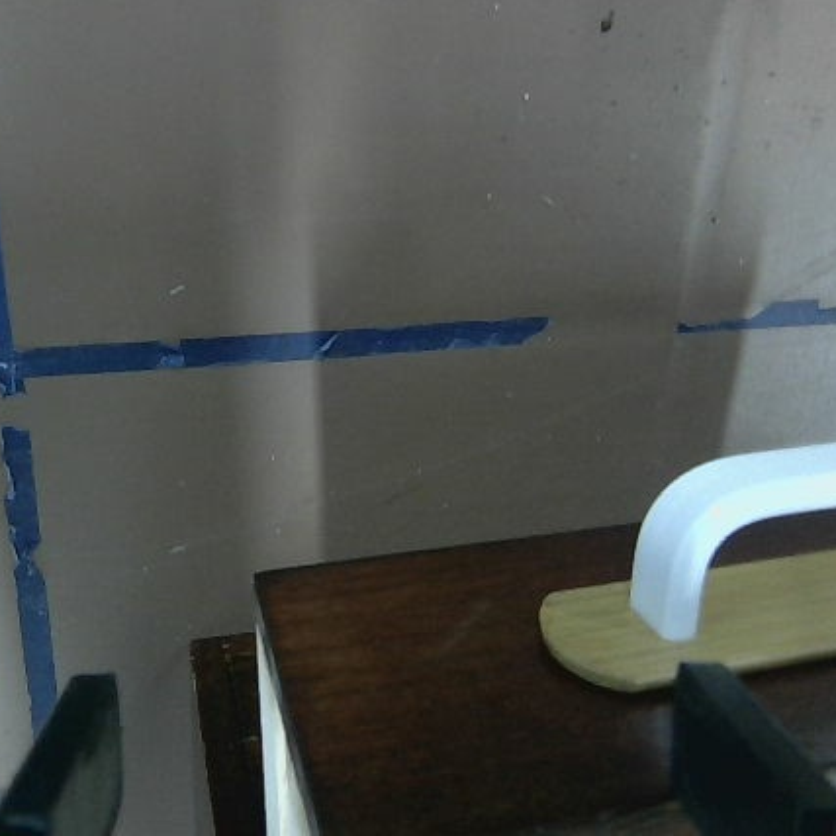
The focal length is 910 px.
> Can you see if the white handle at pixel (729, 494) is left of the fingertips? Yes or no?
no
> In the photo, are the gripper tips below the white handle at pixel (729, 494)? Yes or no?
yes
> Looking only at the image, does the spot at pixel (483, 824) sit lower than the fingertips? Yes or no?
yes
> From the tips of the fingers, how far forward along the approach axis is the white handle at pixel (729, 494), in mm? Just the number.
43
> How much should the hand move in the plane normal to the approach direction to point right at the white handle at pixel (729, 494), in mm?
78 right, then 25 up
